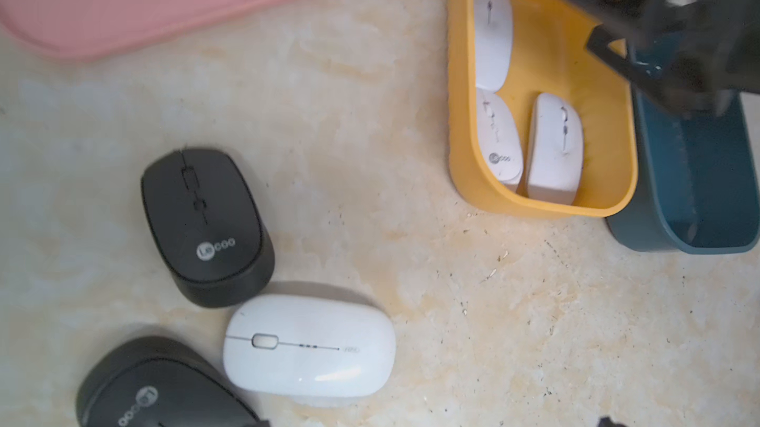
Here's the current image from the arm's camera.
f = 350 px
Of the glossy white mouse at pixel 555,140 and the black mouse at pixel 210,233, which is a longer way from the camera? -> glossy white mouse
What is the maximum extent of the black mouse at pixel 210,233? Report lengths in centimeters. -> 9.4
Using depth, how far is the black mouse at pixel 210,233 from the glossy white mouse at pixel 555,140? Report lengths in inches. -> 10.9
